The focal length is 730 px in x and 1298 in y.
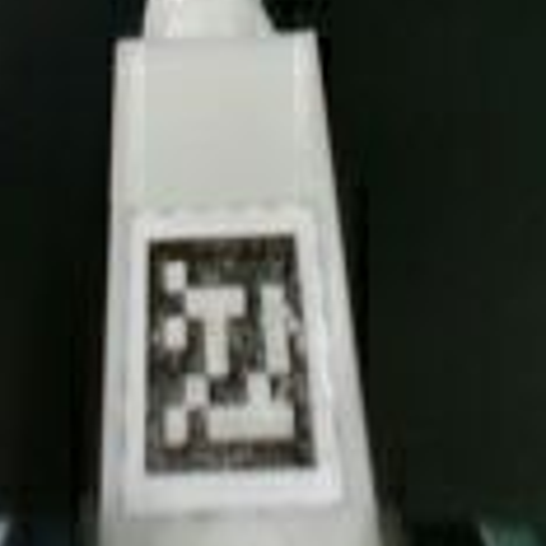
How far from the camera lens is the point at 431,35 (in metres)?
0.15

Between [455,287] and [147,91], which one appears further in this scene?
[455,287]

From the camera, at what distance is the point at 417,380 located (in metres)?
0.12

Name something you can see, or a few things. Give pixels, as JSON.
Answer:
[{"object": "tag", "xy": [231, 357]}]

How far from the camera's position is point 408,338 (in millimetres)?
125

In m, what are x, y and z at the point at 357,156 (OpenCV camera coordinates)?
(0.016, -0.012, 0.139)

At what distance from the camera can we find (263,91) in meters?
0.10

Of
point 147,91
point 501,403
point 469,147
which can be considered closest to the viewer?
point 147,91

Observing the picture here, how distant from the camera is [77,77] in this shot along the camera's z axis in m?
0.14

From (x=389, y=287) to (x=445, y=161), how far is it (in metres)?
0.02

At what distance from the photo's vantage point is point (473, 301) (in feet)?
0.42

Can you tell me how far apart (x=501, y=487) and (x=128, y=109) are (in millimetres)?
64

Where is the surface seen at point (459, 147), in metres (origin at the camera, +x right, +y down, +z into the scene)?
(0.035, -0.013, 0.142)

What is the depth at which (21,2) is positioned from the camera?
0.15 metres

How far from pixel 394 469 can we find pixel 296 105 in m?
0.04

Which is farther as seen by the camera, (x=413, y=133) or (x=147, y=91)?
(x=413, y=133)

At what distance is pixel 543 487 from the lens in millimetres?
117
